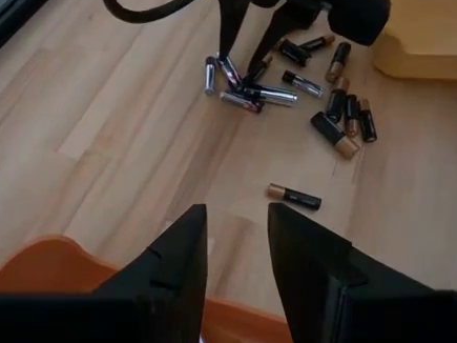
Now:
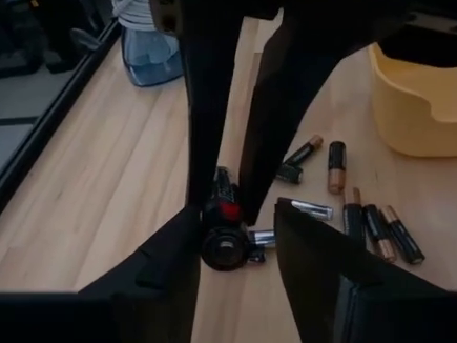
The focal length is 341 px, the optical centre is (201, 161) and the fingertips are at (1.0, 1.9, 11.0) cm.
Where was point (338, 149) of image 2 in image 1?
[344, 49]
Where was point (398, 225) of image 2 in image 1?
[367, 113]
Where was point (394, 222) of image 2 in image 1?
[365, 111]
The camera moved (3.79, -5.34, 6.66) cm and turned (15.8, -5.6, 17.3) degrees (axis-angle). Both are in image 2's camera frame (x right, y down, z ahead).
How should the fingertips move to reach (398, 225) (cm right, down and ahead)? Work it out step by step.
Same point in image 1: (367, 113)
Lens distortion: small
Corrected for the turn = (367, 113) rotated by (-15.8, 5.6, -17.3) degrees = (397, 152)
Disparity in y = 152 - 225 = -73 px
Pixels from centre = 152 - 161 = -9 px
Depth = (focal length × move down - pixels from centre × move ahead) / disparity = (341 × (-5.34) - (-9) × 6.66) / (-73) = (-1820.94 - (-59.94)) / (-73) = -1761 / (-73) = 24.1 cm
Right of the camera ≈ 14.1 cm
Down from the camera ≈ 4.6 cm
Offset = (right, down, depth) - fingertips = (14.1, 4.6, 24.1) - (1.0, 1.9, 11.0) = (13.1, 2.7, 13.1) cm
Between the fingers? no
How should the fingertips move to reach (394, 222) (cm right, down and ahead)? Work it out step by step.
Same point in image 1: (365, 111)
Lens distortion: small
Corrected for the turn = (365, 111) rotated by (-15.8, 5.6, -17.3) degrees = (394, 151)
Disparity in y = 151 - 222 = -71 px
Pixels from centre = 151 - 161 = -10 px
Depth = (focal length × move down - pixels from centre × move ahead) / disparity = (341 × (-5.34) - (-10) × 6.66) / (-71) = (-1820.94 - (-66.6)) / (-71) = -1754.34 / (-71) = 24.7 cm
Right of the camera = (x - centre x) × depth / focal length = (394 - 201) × 24.7 / 341 = 14.0 cm
Down from the camera = (y - centre y) × depth / focal length = (222 - 161) × 24.7 / 341 = 4.4 cm
Offset = (right, down, depth) - fingertips = (14.0, 4.4, 24.7) - (1.0, 1.9, 11.0) = (13.0, 2.5, 13.7) cm
Between the fingers? no
